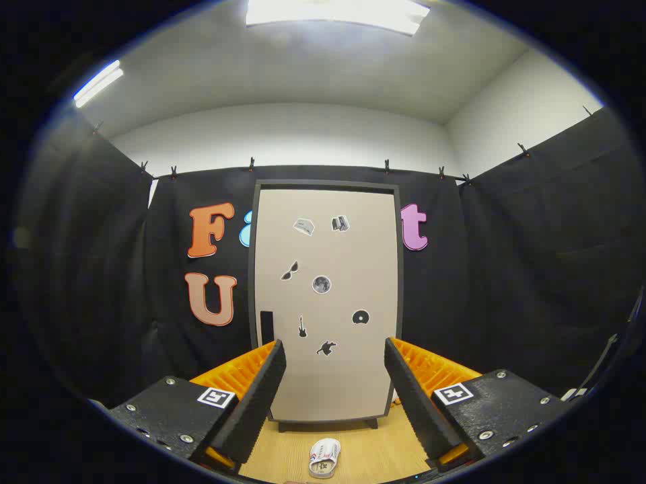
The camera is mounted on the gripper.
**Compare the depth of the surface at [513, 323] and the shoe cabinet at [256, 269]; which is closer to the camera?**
The shoe cabinet at [256, 269]

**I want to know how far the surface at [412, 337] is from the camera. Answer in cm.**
95.7 cm

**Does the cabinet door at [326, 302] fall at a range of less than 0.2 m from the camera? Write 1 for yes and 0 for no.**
0

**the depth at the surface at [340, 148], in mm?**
1509 mm

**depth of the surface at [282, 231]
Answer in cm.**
53.3 cm

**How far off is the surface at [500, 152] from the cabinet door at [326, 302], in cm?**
182.2 cm

